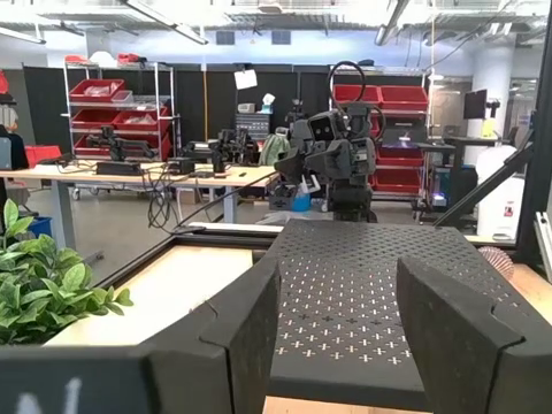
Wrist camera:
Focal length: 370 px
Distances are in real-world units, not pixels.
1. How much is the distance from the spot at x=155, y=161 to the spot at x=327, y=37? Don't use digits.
three hundred thirty-eight centimetres
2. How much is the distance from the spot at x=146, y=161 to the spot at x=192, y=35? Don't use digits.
three hundred sixteen centimetres
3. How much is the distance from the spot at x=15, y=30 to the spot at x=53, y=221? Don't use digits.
three hundred sixty-three centimetres
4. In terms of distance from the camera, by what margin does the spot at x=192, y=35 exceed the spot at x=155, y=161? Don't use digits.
two hundred forty-two centimetres
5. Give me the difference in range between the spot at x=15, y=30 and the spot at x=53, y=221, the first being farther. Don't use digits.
two hundred twenty centimetres
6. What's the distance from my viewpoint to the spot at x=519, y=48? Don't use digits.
four hundred thirty-five centimetres
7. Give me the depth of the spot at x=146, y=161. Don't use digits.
two hundred forty-eight centimetres
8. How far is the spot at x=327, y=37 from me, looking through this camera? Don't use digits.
four hundred eighty-eight centimetres
